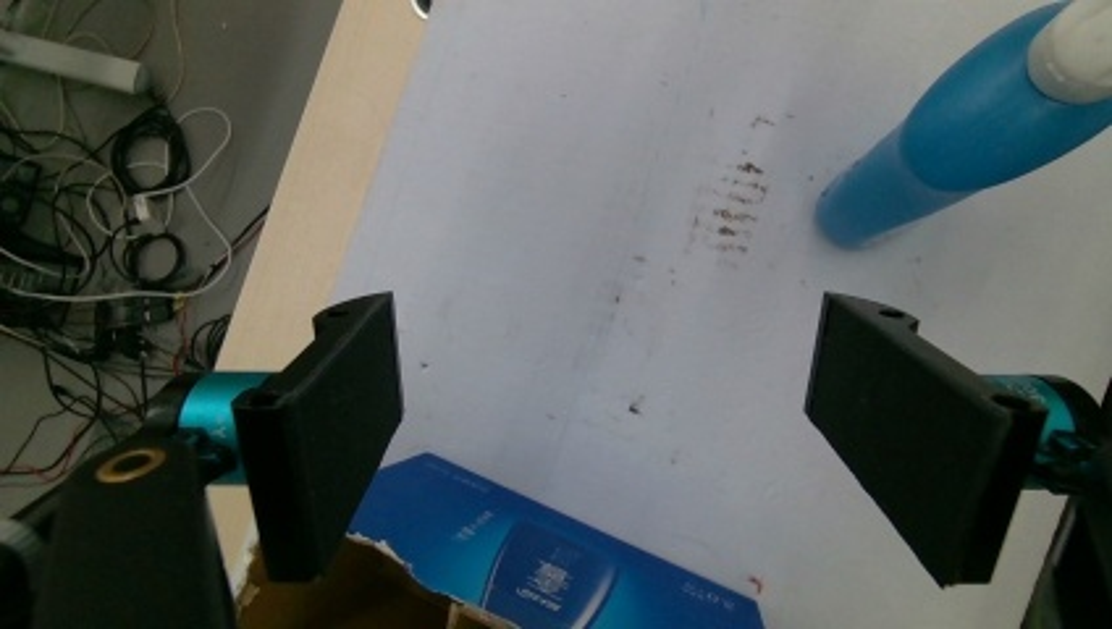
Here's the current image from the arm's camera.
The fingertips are 28.4 centimetres off the table.
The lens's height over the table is 39.7 centimetres.
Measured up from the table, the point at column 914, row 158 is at 13.8 centimetres.
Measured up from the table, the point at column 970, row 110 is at 16.1 centimetres.
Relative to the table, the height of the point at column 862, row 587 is 0.0 centimetres.
